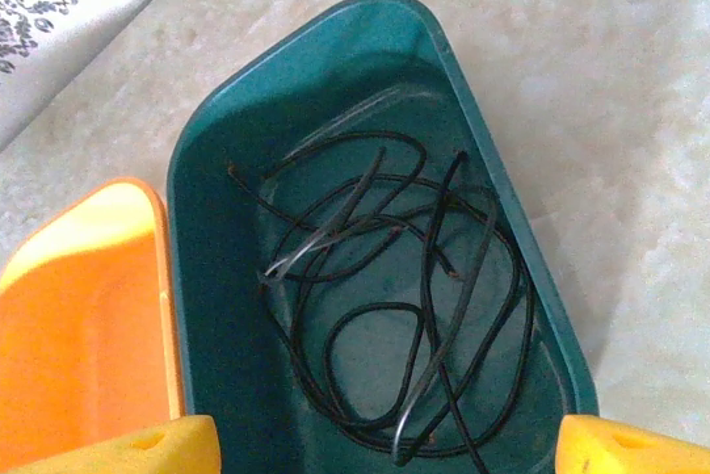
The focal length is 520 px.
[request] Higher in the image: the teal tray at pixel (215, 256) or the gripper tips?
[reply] The teal tray at pixel (215, 256).
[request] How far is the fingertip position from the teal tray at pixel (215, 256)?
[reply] 205 mm.
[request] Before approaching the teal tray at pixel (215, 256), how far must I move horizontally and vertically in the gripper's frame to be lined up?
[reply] Left: 90 mm; down: 51 mm.
